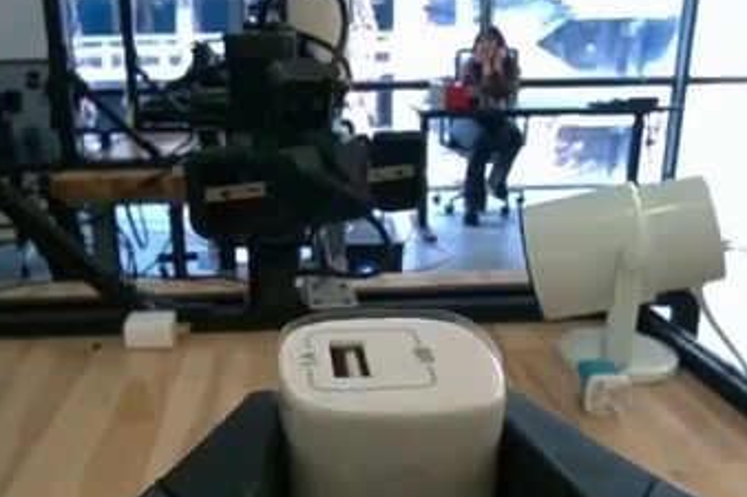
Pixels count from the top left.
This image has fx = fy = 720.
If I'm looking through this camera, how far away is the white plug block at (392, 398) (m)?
0.092 m.
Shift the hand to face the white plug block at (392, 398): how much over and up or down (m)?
0.002 m to the left, then 0.013 m up.
